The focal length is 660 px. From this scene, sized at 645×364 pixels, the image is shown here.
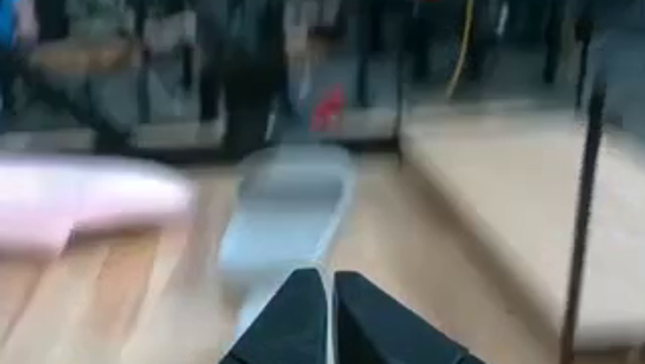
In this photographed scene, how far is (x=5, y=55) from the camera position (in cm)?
69.0

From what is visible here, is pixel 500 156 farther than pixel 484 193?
Yes

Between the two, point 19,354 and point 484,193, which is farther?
point 484,193

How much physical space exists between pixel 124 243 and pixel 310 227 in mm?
170

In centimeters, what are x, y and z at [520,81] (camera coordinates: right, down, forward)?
(132.4, -67.4, 453.3)

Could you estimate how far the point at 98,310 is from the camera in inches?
18.46

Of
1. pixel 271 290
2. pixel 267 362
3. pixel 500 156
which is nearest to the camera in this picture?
pixel 267 362

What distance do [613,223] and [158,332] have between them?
0.332 m

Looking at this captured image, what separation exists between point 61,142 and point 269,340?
0.818 m

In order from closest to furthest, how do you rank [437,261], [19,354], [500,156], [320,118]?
1. [19,354]
2. [437,261]
3. [500,156]
4. [320,118]

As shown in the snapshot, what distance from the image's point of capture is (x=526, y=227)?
19.26 inches

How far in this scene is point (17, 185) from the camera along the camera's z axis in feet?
1.782

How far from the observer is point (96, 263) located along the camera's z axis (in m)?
0.537

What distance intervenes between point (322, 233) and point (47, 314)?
0.214 m

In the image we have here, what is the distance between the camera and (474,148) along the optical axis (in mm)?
664

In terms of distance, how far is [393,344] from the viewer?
8.0cm

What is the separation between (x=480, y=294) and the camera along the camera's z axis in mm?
478

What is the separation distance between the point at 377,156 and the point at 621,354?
1.459ft

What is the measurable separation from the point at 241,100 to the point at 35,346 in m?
0.394

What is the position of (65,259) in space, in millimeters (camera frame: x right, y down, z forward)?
(-218, 66, 547)

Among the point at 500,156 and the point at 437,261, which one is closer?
the point at 437,261

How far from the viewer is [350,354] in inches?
3.64

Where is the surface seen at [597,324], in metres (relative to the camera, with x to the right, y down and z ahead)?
(0.147, 0.076, 0.362)
